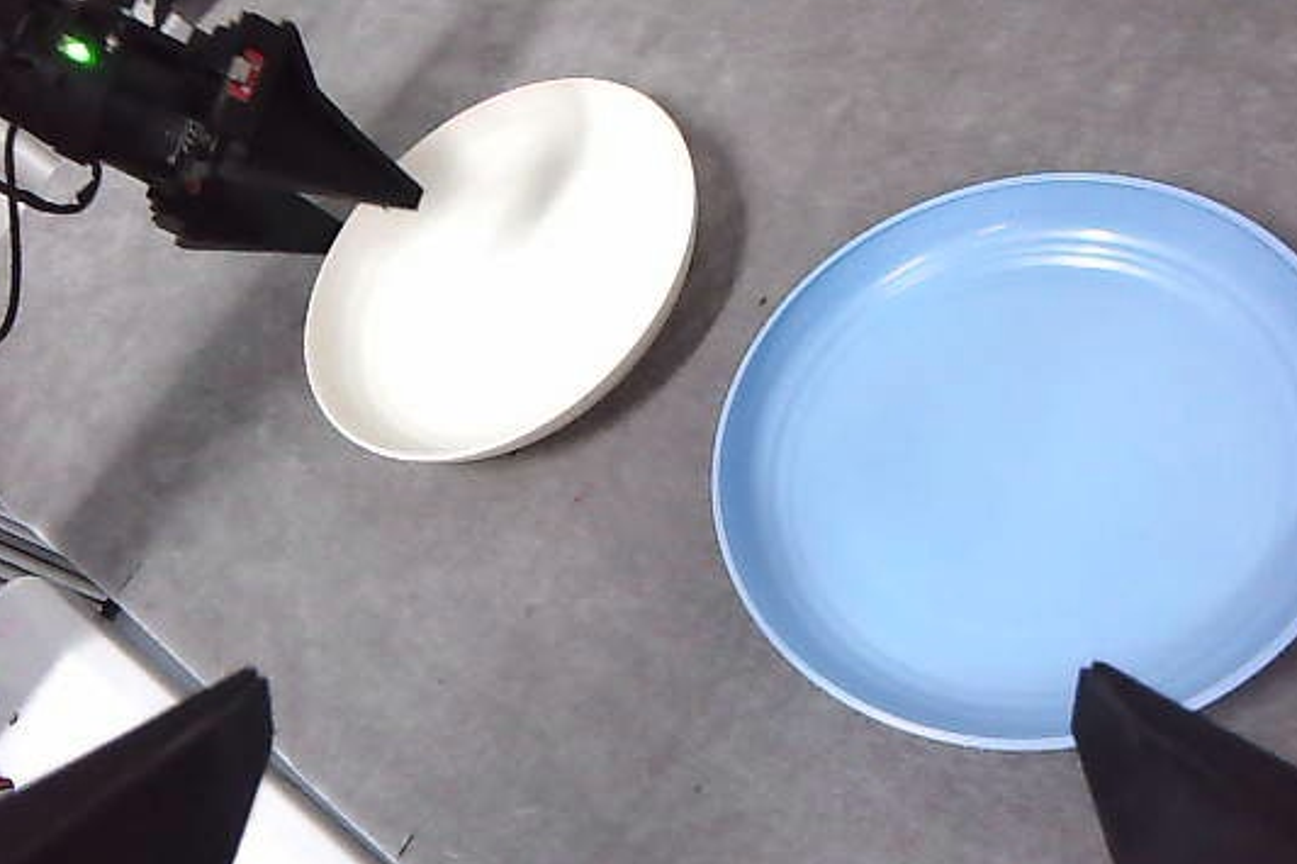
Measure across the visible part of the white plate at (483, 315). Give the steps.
Actual span ≈ 19.5 cm
Edge pixels: (344, 435), (666, 113)
Span in pixels = √((666 - 344)² + (435 - 113)²) = 455 px
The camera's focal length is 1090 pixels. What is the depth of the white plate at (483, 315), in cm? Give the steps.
Distance = focal length · actual span / span in pixels = 1090 · 19.5 / 455 = 46.7 cm
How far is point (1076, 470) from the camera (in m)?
0.351
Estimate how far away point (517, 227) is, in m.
0.521
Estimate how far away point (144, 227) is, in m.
0.660
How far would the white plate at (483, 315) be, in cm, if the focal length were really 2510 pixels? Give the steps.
Distance = focal length · actual span / span in pixels = 2510 · 19.5 / 455 = 107.6 cm
